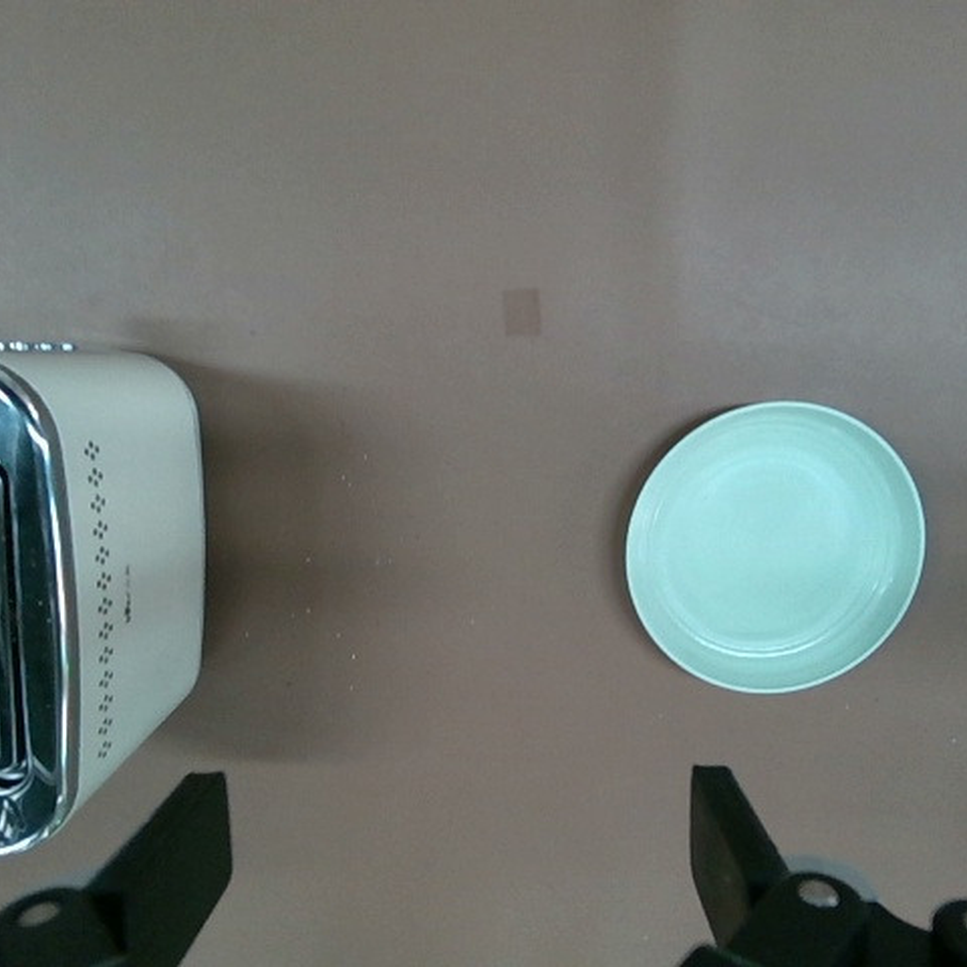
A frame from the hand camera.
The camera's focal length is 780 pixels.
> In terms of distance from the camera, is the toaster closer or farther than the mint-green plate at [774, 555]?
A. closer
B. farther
A.
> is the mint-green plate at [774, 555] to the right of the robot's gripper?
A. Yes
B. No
A.
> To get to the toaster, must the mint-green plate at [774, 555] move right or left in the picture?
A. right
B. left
B.
